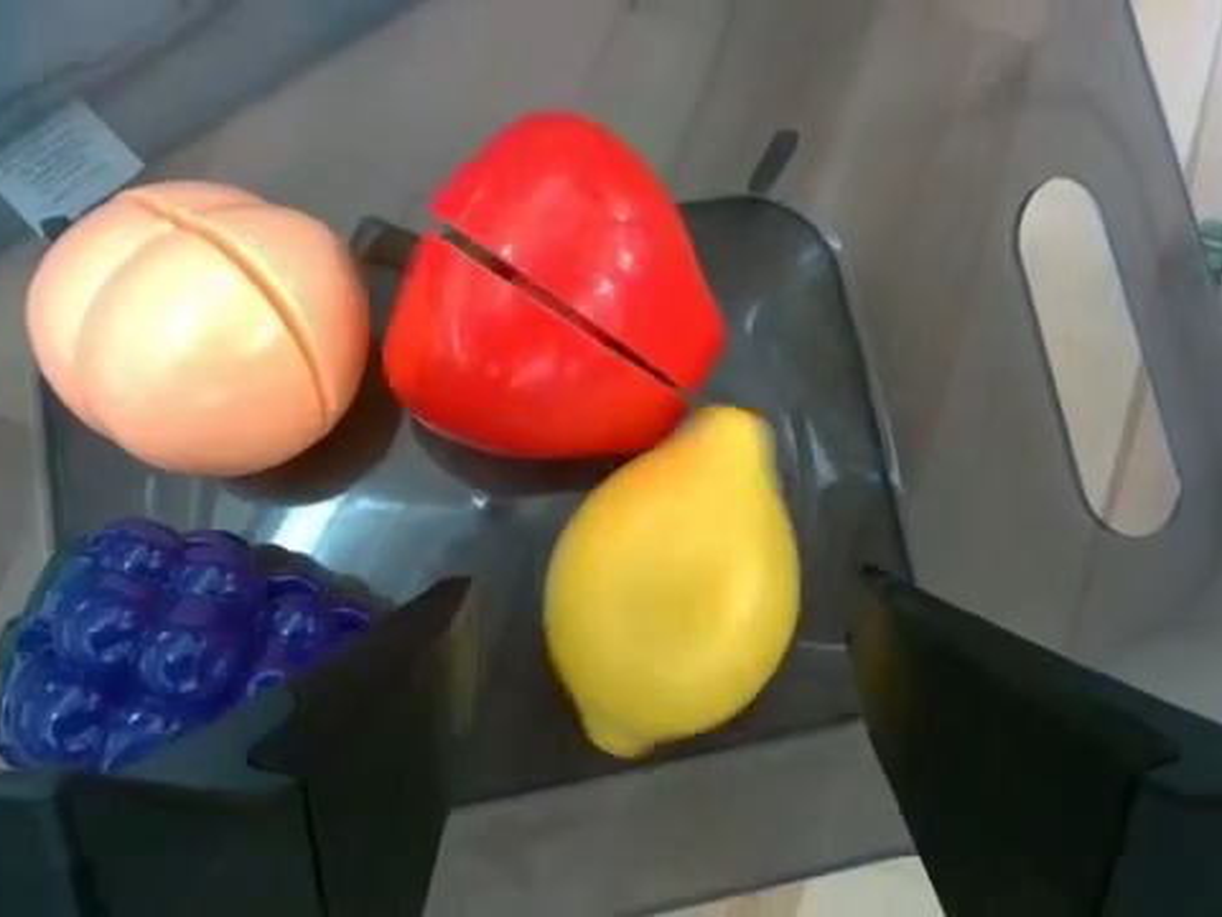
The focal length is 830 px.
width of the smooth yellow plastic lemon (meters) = 0.04
